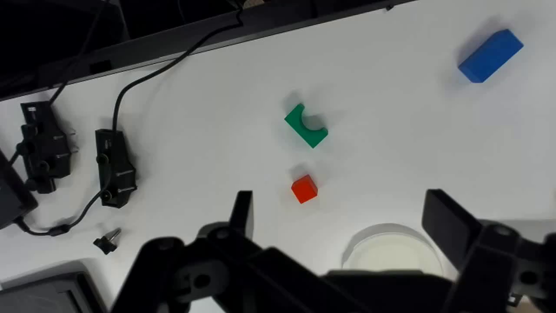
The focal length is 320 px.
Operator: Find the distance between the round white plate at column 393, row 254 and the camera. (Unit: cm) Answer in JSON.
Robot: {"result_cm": 49.9}
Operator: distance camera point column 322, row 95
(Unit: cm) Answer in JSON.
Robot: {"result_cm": 45.9}
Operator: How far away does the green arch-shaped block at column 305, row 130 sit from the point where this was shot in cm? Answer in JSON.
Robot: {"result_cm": 45.6}
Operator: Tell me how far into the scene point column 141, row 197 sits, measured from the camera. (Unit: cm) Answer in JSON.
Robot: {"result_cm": 56.0}
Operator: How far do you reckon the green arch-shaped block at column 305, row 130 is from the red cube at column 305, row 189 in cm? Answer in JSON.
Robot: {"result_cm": 8.8}
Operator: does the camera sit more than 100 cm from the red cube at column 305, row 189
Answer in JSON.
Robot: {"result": false}
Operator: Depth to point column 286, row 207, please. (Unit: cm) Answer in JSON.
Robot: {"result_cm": 51.4}
